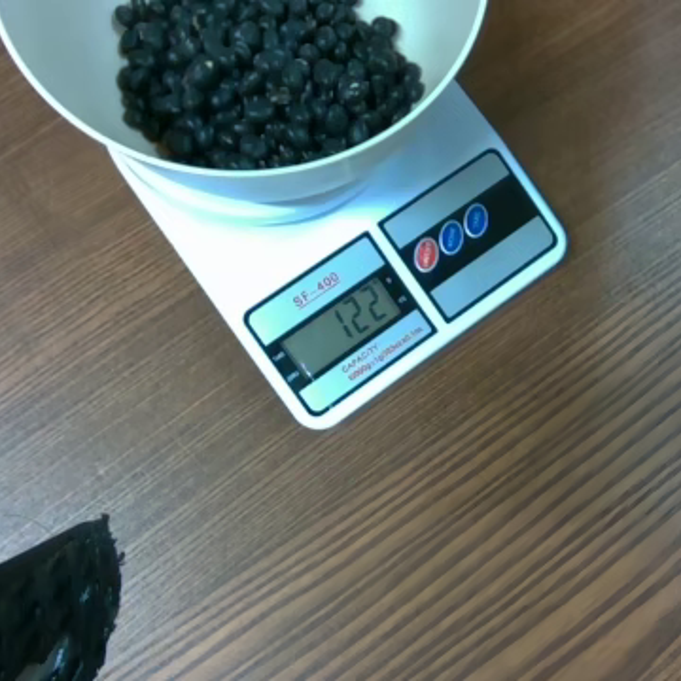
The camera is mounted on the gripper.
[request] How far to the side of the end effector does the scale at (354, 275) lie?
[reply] 28 millimeters left
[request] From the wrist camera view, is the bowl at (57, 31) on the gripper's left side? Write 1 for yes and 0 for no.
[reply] 1
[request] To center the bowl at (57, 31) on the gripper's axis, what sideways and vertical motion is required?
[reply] 129 millimeters left and 77 millimeters up
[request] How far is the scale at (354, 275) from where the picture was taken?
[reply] 273 millimeters
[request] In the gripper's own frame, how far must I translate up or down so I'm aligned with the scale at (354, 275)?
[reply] 21 millimeters down
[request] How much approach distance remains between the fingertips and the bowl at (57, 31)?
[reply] 174 millimeters
